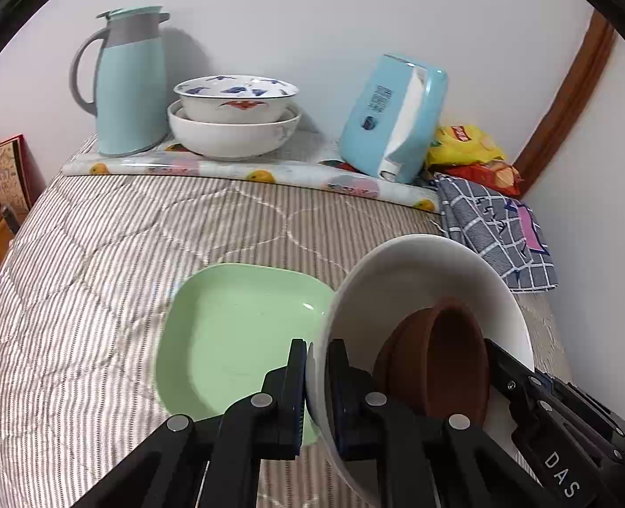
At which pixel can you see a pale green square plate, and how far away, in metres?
(232, 324), 0.215 metres

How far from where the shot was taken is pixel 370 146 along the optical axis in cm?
37.5

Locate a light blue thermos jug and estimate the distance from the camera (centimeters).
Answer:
(130, 86), 26.0 centimeters

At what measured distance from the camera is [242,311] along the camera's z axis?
0.734 feet

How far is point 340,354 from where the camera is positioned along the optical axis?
94 mm

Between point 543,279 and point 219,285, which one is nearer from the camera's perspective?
point 219,285

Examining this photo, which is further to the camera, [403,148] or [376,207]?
[376,207]

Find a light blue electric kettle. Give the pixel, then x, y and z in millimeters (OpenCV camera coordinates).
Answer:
(391, 116), at (108, -194, 334)

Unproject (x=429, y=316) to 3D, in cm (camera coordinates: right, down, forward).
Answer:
(4.5, 2.3, 9.5)

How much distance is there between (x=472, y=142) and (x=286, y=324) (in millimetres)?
466

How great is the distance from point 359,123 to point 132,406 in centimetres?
43.8

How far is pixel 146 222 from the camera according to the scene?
0.883 feet

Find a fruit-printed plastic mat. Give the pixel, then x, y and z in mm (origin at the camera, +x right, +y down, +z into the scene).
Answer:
(249,173), at (-80, -103, 332)

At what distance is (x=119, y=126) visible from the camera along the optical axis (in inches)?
11.47

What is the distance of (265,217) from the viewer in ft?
1.03

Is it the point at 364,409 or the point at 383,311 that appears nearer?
the point at 364,409

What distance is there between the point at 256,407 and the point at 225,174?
12.38 inches

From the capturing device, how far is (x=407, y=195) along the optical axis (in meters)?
0.38

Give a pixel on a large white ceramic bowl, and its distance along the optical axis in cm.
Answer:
[427,275], 13.2 cm

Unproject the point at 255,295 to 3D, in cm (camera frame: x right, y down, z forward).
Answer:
(-4.9, 3.6, 23.1)

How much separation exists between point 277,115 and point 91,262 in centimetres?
28.9

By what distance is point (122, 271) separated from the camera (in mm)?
226

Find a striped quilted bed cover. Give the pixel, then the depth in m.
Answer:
(100, 289), 0.207 m
